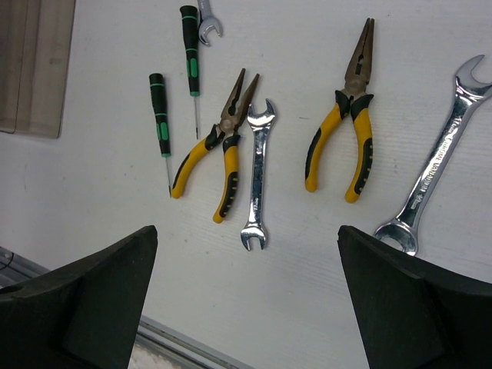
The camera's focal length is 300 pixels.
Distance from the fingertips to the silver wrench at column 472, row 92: 22.3 centimeters.
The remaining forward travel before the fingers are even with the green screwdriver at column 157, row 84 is 24.2 centimeters.
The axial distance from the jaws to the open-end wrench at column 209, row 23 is 27.7 centimeters.
